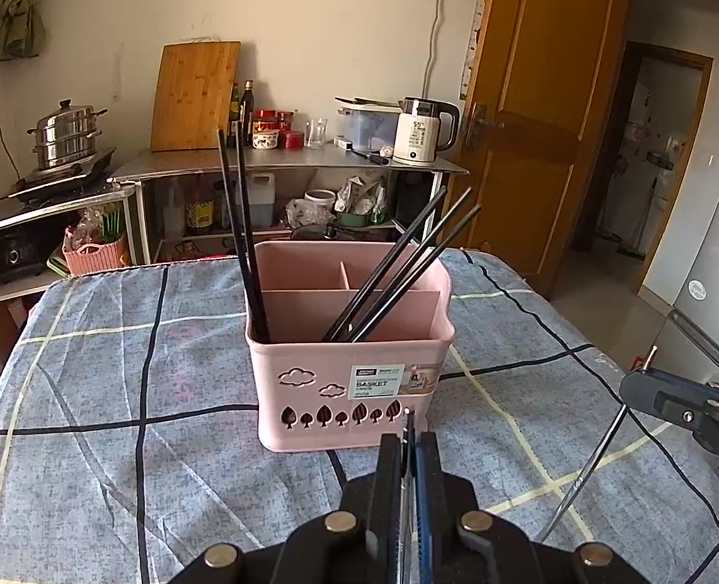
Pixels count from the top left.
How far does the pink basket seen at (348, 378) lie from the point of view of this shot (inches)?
approximately 10.5 in

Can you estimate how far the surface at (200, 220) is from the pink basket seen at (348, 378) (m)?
approximately 1.336 m

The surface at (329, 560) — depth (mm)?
approximately 63 mm

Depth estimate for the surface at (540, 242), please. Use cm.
approximately 176.1 cm

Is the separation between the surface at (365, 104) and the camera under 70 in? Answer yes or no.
yes

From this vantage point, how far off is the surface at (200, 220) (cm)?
approximately 140.2 cm

